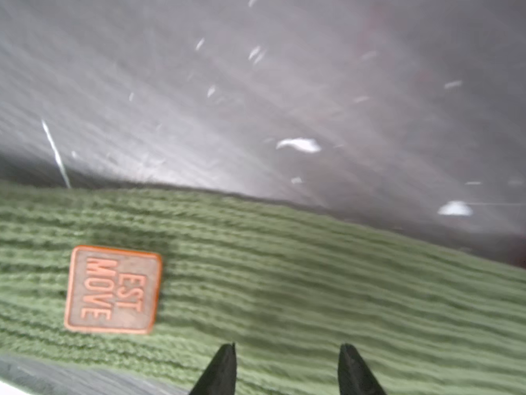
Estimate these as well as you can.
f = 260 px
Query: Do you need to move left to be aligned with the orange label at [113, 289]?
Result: Yes.
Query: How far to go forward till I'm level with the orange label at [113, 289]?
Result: The orange label at [113, 289]: 1.4 cm.
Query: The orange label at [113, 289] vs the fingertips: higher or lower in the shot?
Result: The orange label at [113, 289] is higher in the shot.
